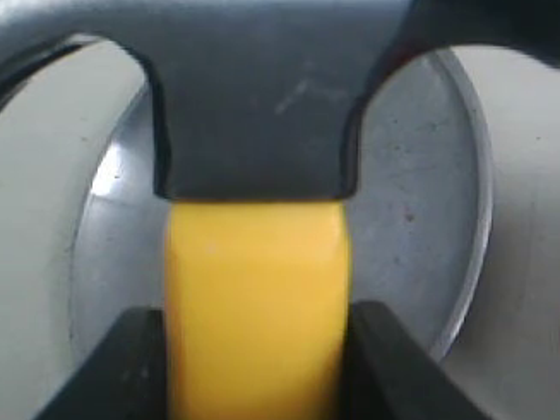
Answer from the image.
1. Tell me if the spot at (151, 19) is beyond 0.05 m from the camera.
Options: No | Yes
Yes
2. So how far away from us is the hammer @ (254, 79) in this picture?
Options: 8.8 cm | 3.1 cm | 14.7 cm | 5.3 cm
8.8 cm
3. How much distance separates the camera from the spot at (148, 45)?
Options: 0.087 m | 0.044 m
0.087 m
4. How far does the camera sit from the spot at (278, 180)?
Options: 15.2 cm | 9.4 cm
9.4 cm
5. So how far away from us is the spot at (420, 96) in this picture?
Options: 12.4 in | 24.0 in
12.4 in
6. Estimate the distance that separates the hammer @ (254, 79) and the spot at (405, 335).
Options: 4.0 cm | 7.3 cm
4.0 cm
